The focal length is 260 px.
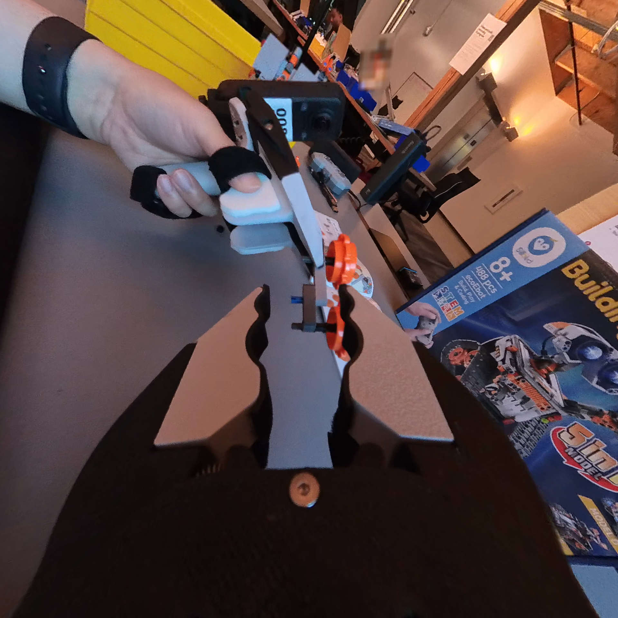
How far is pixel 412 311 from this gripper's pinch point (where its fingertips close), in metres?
0.301

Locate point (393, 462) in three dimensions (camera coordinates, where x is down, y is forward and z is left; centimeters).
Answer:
(3.9, 6.6, -2.2)

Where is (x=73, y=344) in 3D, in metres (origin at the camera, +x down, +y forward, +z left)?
(0.021, 0.151, 0.138)

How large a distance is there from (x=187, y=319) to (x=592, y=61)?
292.81 inches

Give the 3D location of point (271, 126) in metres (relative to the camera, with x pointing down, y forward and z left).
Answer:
(-0.126, 0.179, 0.026)

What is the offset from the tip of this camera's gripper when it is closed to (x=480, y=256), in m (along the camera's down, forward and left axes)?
(-0.056, 0.187, -0.227)

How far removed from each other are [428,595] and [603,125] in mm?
8265

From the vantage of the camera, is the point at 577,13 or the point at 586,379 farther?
the point at 577,13

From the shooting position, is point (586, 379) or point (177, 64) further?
point (177, 64)

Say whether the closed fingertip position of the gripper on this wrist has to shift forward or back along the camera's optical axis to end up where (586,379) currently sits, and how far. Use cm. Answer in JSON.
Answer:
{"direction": "forward", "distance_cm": 10.5}

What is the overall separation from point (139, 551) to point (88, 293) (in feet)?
0.594

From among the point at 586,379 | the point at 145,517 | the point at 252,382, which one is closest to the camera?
the point at 145,517

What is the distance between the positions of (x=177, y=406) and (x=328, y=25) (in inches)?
180.13

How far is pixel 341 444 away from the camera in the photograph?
22.3cm

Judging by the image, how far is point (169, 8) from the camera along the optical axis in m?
0.289

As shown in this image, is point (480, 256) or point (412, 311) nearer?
point (480, 256)

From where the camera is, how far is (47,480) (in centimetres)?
11.8

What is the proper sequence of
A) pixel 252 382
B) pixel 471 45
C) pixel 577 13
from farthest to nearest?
pixel 577 13 → pixel 471 45 → pixel 252 382

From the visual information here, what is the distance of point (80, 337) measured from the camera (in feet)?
0.510

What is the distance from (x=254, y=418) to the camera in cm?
7.0

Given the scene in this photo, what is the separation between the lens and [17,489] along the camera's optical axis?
0.112 metres

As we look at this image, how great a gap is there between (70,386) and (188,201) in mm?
143

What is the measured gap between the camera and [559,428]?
0.269m

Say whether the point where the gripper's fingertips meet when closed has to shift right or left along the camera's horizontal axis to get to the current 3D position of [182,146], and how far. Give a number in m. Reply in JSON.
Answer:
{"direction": "left", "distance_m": 0.088}

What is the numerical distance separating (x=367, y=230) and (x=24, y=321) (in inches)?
21.93

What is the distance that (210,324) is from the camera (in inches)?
8.39

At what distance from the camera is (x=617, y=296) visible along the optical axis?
24.8 centimetres
